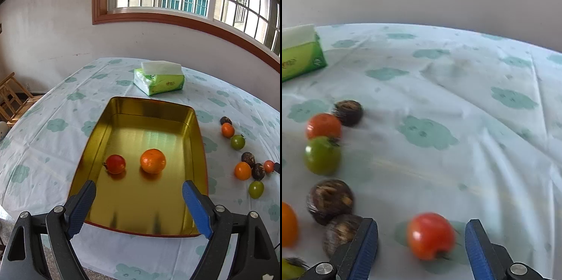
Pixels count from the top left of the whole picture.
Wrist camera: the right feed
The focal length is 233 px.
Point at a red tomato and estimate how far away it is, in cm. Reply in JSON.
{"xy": [430, 235], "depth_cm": 14.3}
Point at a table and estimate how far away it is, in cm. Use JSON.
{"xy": [495, 120], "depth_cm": 24.0}
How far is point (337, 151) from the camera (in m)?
0.20
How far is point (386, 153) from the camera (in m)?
0.23
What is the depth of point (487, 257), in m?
0.09
